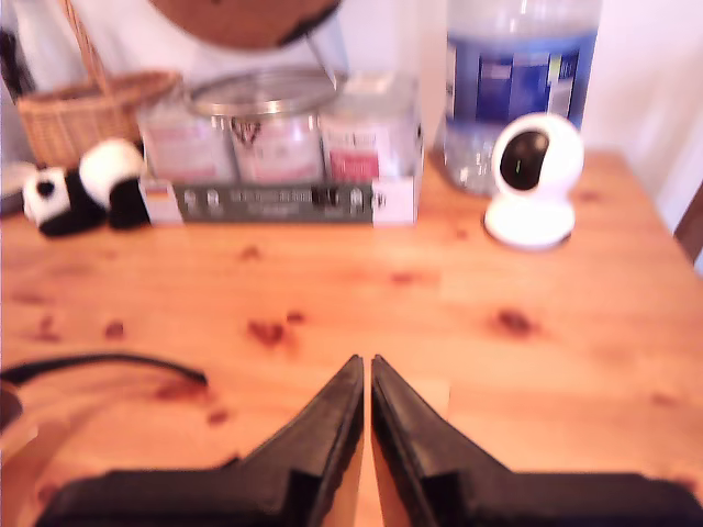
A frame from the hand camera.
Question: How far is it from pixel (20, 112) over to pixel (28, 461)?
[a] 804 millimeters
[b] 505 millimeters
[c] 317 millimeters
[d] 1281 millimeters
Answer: b

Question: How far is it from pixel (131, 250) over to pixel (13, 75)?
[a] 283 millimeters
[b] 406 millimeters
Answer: b

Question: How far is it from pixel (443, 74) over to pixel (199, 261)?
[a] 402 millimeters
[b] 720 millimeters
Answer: a

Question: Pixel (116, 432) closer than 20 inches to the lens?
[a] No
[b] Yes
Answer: b

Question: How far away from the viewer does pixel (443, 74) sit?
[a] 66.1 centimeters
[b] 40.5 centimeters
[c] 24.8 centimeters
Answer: a

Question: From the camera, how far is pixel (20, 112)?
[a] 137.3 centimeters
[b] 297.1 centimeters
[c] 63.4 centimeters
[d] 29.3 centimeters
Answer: c

